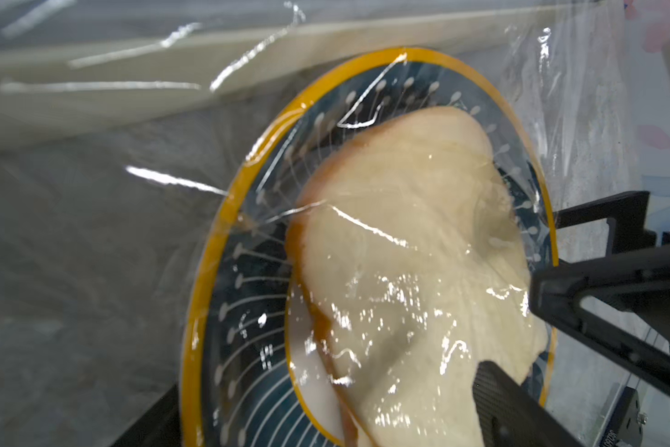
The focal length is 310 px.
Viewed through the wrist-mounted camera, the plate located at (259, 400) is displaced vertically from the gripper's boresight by 0.3 cm down.
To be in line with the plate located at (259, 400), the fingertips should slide 2.6 cm to the left.
